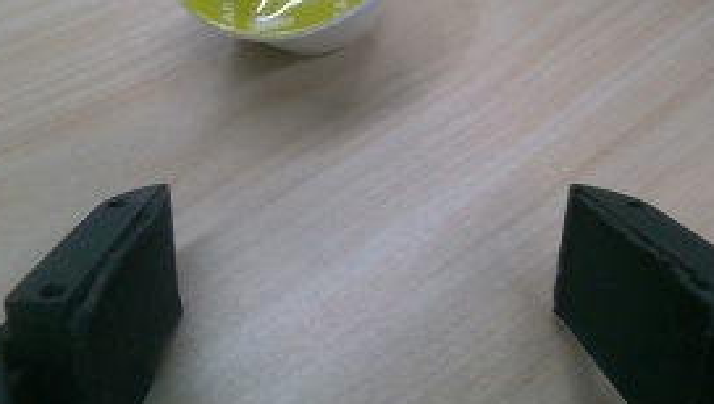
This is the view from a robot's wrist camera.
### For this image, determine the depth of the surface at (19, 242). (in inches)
Approximately 4.5 inches

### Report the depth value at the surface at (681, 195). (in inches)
Approximately 5.4 inches

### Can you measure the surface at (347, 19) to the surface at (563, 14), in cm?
Approximately 7.3 centimeters

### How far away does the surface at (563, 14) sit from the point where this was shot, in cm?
Approximately 16.0 centimeters

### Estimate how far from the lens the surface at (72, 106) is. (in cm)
Approximately 13.0 centimeters

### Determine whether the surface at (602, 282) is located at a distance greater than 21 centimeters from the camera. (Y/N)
N

